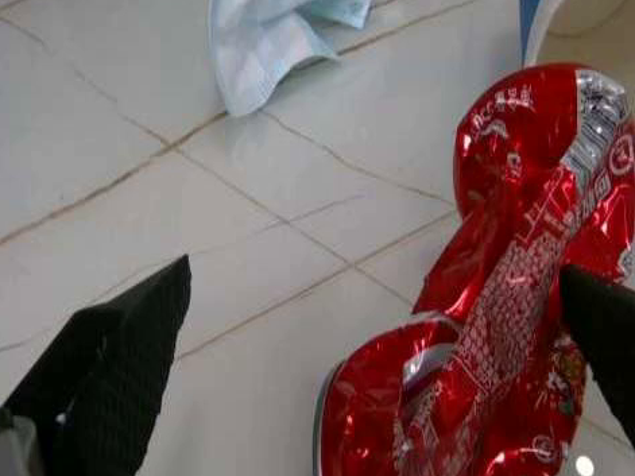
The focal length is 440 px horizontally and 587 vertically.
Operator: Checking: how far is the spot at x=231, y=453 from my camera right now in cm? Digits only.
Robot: 14.7
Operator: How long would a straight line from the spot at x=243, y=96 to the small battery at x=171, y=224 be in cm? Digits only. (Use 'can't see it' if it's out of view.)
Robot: can't see it
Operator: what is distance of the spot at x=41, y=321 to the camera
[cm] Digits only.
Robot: 19.7
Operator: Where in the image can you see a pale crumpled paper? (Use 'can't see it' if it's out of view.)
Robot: x=286, y=2
